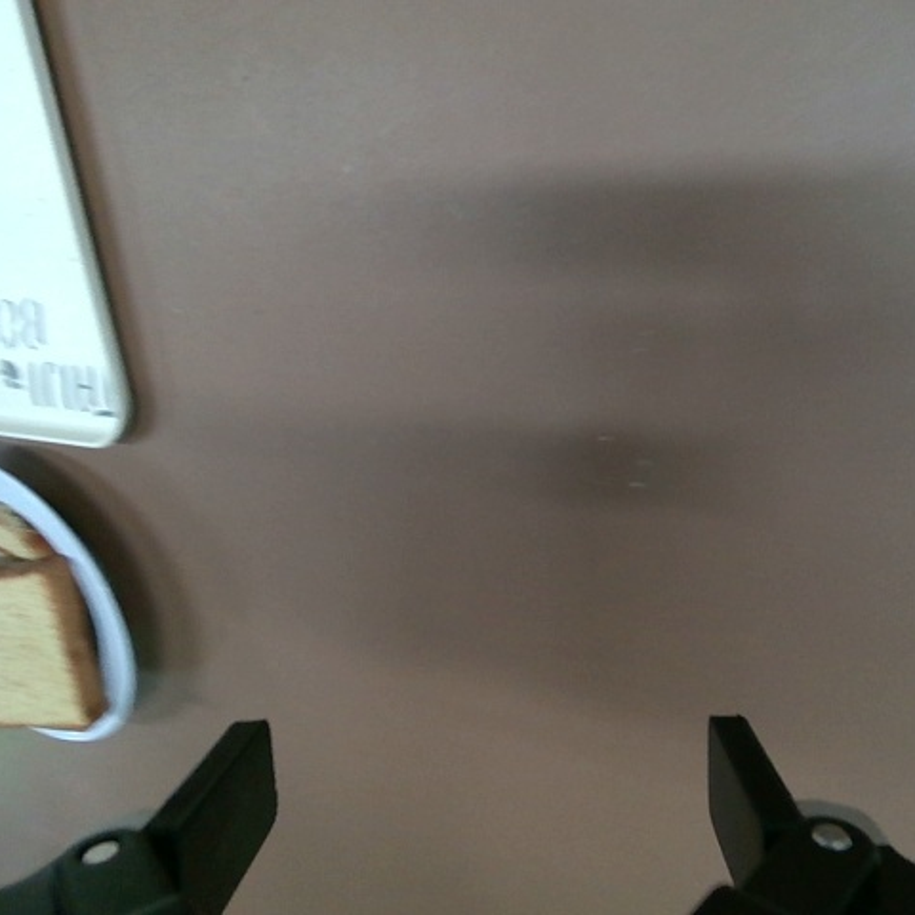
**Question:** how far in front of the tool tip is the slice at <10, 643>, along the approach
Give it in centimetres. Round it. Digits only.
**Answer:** 29

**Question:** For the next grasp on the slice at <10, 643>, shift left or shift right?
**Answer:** left

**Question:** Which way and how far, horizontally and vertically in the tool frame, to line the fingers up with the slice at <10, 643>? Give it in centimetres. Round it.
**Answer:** left 32, down 9

